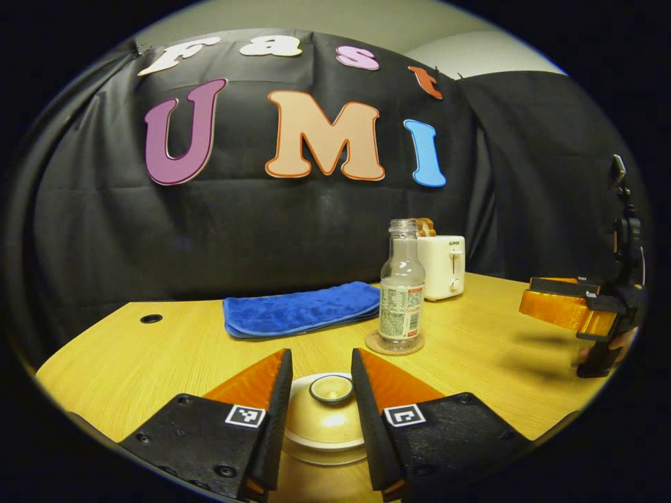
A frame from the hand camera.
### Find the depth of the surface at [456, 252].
45.6 cm

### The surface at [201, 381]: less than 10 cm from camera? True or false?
false

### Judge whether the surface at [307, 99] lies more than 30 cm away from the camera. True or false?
true

